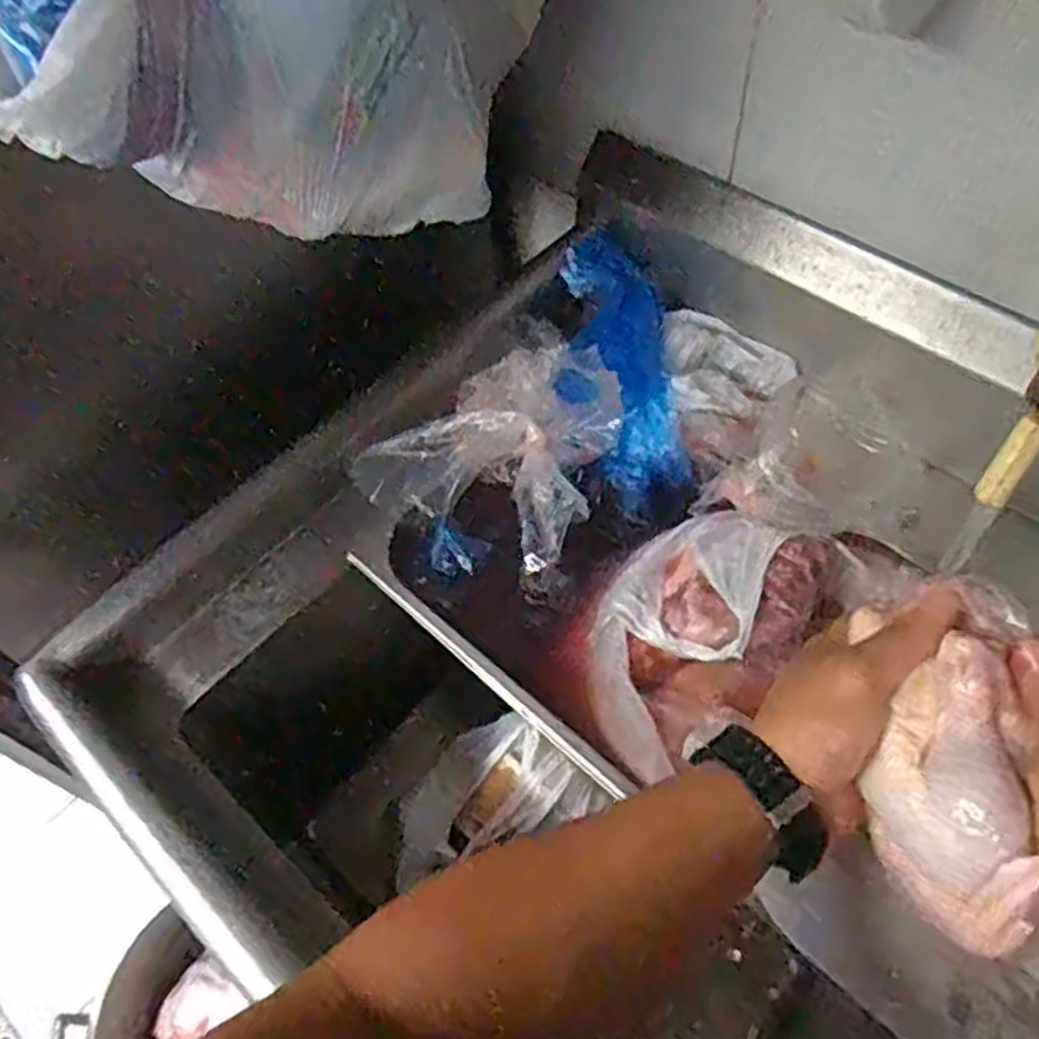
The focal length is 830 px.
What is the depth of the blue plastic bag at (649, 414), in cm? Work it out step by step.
Opposite edges: (599, 230), (653, 521)
True size ≈ 27.9 cm
Apparent size = √((653 − 599)² + (521 − 230)²) = 296 px
Distance from the camera = focal length × true size / apparent size = 830 × 27.9 / 296 = 78.2 cm
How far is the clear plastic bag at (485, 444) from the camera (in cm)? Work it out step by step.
Opposite edges: (354, 458), (562, 551)
True size ≈ 20.2 cm
Apparent size = √((562 − 354)² + (551 − 458)²) = 228 px
Distance from the camera = focal length × true size / apparent size = 830 × 20.2 / 228 = 73.5 cm
